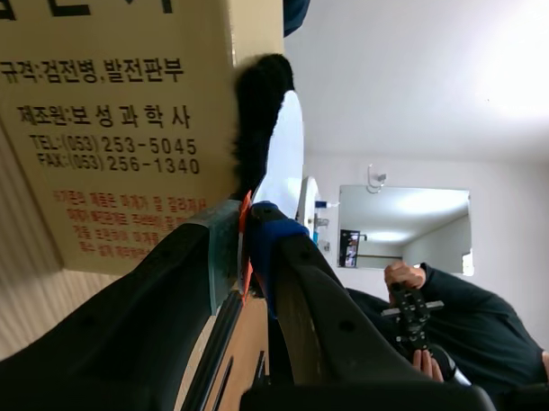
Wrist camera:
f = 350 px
Tell me how far into the scene pixel <377, 111> sits, measured from the camera. [feet] Answer in JSON.
Answer: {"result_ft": 6.2}
Tell me how far into the scene pixel <82, 62> sits, measured from the camera. [feet] Answer in JSON.
Answer: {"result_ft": 0.4}
Tell me how far into the scene pixel <367, 99> sits, measured from the camera. [feet] Answer in JSON.
Answer: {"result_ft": 5.9}
